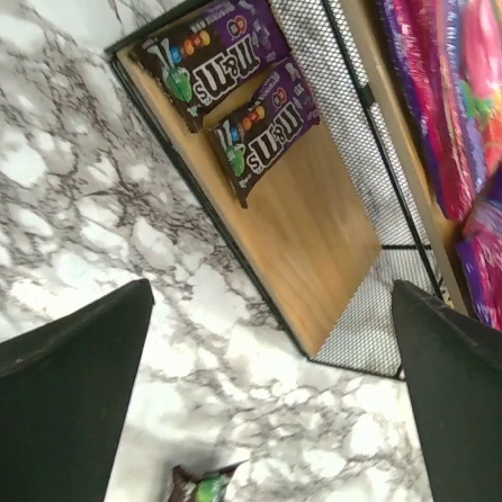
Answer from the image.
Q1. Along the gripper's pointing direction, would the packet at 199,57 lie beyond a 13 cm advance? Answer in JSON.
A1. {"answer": true}

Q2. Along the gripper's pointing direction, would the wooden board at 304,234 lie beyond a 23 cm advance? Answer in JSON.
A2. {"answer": false}

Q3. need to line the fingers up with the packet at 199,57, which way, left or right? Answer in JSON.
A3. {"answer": "left"}

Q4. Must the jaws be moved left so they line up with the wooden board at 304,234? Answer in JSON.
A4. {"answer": false}

